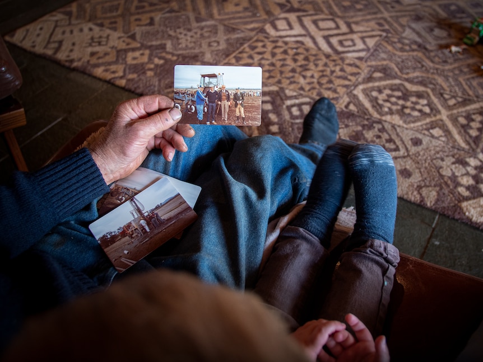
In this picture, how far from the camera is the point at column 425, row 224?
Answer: Approx. 0.89 m.
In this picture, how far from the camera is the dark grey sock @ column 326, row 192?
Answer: Approx. 0.70 m.
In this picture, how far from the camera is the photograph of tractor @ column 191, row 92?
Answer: Approx. 0.65 m.
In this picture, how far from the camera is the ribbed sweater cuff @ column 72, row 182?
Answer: Approx. 0.61 m.
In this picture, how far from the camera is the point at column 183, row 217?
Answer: Approx. 0.64 m.
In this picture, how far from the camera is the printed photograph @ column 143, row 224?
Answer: Approx. 0.63 m.
